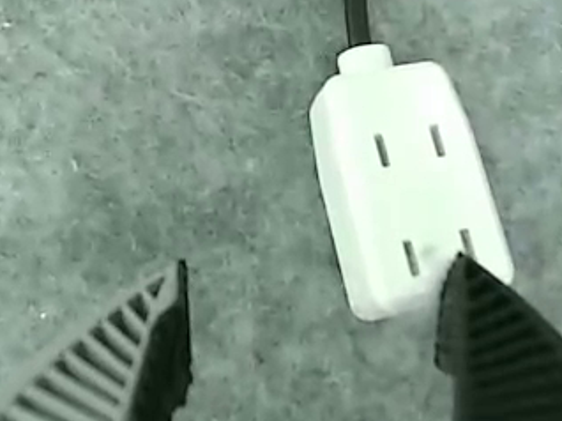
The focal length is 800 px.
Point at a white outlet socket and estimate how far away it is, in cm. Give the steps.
Pixel: (407, 181)
Opposite edges: (362, 47), (433, 293)
Size in the image = √((433 - 362)² + (293 - 47)²) = 256 px
Physical size ≈ 5.4 cm
Distance from the camera = focal length × physical size / size in the image = 800 × 5.4 / 256 = 16.9 cm
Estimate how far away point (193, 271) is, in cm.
16.8
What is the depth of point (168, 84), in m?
0.175
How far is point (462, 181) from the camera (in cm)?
15.9
